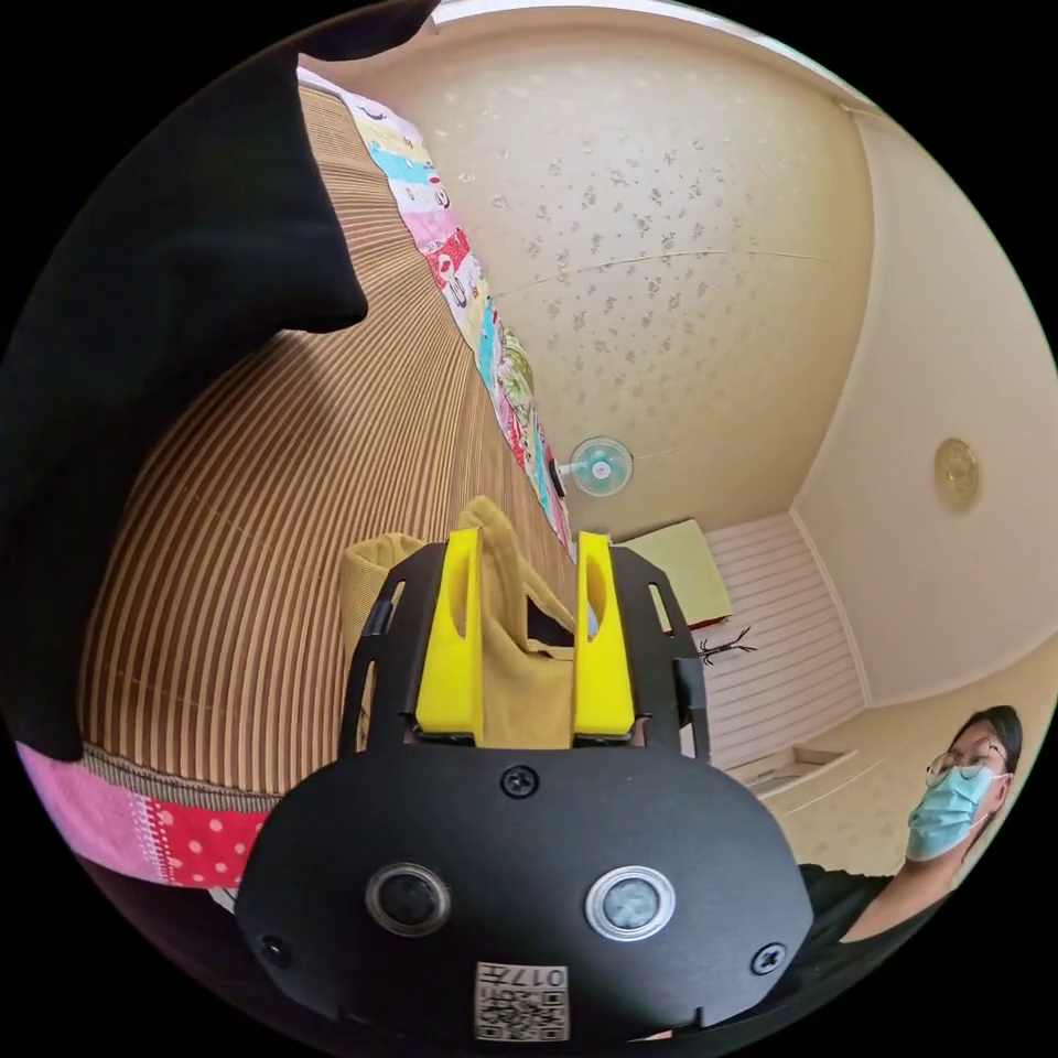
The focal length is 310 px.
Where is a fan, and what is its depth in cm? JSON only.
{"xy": [601, 468], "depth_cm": 195.8}
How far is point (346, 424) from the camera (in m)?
0.310
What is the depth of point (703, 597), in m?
2.666
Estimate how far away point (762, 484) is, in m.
2.713
